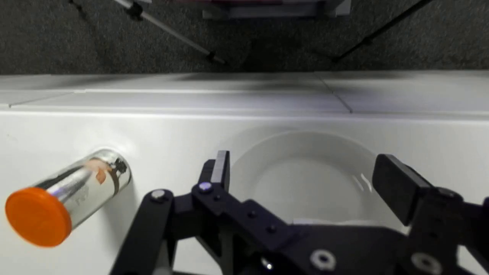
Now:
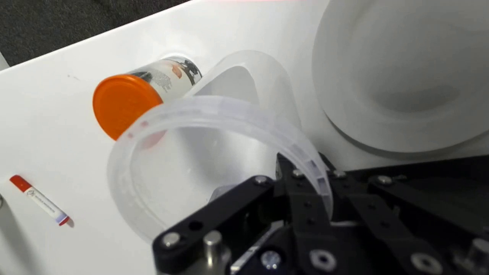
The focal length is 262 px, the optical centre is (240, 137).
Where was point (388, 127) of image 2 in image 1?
hidden
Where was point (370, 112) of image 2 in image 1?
hidden
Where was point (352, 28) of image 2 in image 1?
[256, 176]
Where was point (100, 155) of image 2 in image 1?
hidden
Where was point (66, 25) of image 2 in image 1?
[47, 29]
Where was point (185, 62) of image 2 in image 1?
[116, 161]
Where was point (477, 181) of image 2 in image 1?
out of view
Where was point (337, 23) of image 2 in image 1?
[246, 169]
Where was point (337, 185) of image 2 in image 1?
on the gripper
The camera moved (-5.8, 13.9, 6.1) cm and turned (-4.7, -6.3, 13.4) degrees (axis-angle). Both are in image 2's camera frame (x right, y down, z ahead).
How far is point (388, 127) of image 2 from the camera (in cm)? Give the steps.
In image 1: hidden, so can't triangulate
Estimated depth ≈ 33.5 cm
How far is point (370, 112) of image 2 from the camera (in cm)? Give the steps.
In image 1: hidden, so can't triangulate
Estimated depth ≈ 33.5 cm
